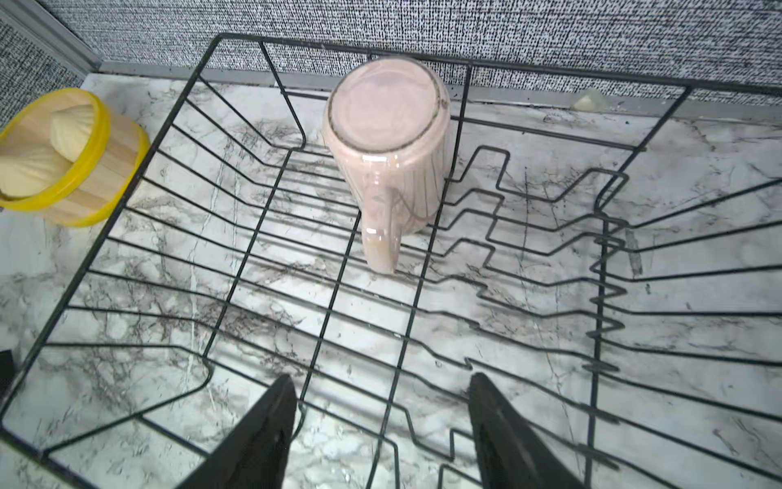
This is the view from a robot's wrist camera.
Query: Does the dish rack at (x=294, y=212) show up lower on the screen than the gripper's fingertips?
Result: No.
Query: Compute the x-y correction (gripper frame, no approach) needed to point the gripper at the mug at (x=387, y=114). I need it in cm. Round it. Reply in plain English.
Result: I'd say 0 cm right and 8 cm up.
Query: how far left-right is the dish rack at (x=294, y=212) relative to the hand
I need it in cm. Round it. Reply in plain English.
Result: About 11 cm left.
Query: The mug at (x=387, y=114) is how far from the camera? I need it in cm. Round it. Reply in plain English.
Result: Looks like 17 cm.
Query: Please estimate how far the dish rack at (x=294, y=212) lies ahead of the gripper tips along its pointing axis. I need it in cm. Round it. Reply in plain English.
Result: 24 cm or so.
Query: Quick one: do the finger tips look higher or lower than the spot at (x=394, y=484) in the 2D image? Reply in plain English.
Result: In the 2D image, the finger tips appear higher than the spot at (x=394, y=484).
